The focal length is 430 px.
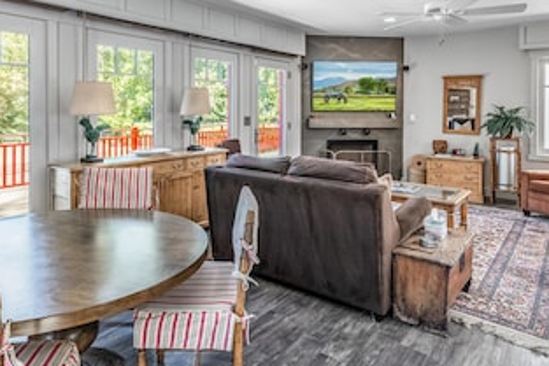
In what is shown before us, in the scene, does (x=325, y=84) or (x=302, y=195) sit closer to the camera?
(x=302, y=195)

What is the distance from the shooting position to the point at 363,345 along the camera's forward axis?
2.81 m

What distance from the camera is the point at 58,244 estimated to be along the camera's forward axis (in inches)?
79.5

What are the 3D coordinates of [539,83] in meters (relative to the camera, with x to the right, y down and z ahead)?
(3.87, -1.54, 6.50)

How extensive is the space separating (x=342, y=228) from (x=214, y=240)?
125 centimetres

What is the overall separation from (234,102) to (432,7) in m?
2.81

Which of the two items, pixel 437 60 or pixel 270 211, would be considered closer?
pixel 270 211

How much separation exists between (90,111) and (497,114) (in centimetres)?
583

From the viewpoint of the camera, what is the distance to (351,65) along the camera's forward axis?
7.34m

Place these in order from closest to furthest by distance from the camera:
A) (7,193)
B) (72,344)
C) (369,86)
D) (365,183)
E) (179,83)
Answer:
1. (72,344)
2. (365,183)
3. (7,193)
4. (179,83)
5. (369,86)

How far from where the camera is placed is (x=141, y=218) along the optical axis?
8.20ft

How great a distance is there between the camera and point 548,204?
220 inches

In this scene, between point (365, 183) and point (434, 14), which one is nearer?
point (365, 183)

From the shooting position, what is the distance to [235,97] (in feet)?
19.4

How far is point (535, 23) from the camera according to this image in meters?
6.18

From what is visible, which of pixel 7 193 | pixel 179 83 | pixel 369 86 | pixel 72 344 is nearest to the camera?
pixel 72 344

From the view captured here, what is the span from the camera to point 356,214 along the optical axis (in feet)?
9.43

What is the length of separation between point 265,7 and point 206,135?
1.86 meters

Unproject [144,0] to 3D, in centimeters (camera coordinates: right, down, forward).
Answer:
(-137, -191, 415)

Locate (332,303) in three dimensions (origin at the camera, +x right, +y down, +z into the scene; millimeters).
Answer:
(389, 814, 3311)

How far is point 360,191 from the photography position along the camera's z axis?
2820mm

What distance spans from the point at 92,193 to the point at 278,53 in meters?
4.41

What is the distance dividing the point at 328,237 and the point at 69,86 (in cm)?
272
